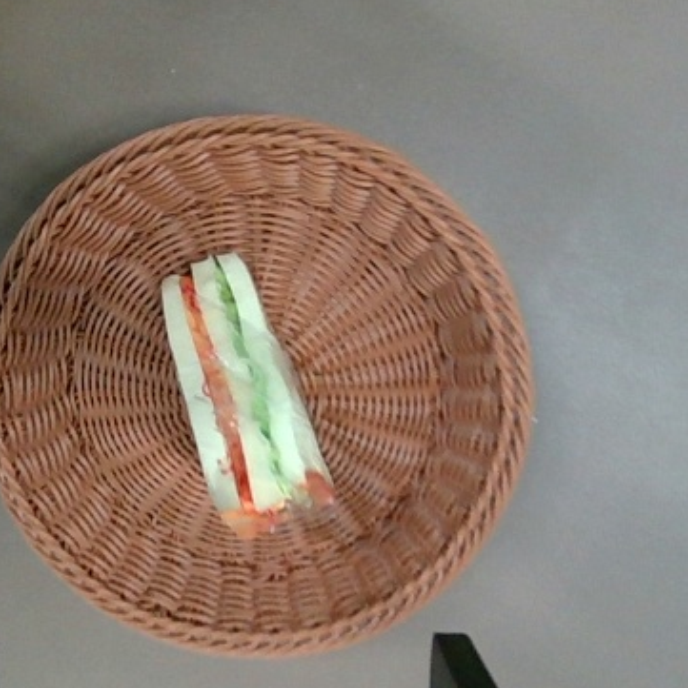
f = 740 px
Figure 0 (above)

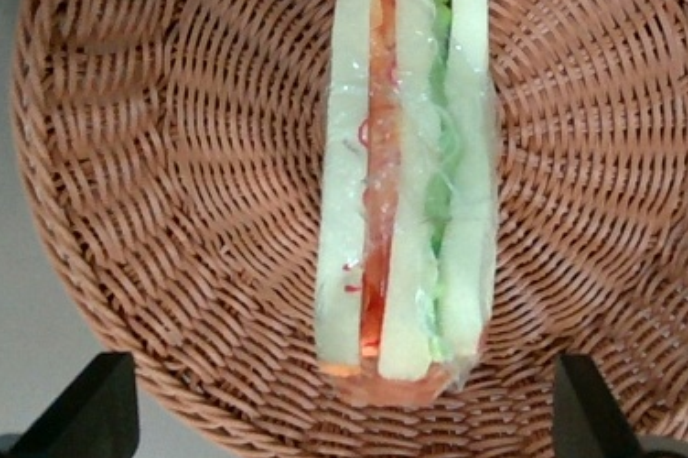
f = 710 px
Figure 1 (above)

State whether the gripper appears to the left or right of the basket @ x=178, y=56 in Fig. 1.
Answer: right
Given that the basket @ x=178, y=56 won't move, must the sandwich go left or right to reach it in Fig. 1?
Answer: left
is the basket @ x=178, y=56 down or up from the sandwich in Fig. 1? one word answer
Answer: up
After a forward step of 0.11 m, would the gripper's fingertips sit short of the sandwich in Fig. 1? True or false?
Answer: false
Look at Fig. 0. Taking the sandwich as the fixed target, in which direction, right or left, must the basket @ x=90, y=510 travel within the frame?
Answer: right
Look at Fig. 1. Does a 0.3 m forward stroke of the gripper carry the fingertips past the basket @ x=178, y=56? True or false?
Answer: true
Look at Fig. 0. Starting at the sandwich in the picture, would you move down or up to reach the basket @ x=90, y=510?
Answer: down
